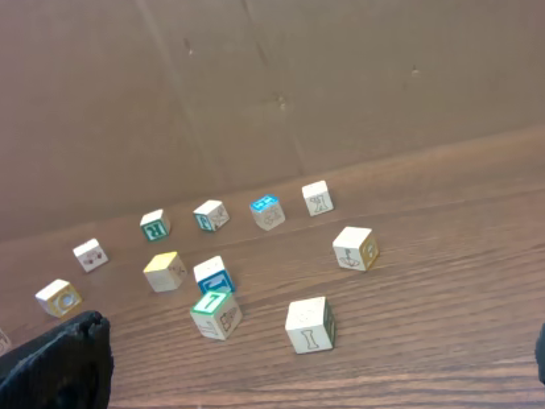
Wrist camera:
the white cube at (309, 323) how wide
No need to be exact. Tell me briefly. The white cube at (309, 323): about 4 centimeters.
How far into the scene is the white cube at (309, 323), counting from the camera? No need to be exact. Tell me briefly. It's roughly 33 centimeters from the lens.
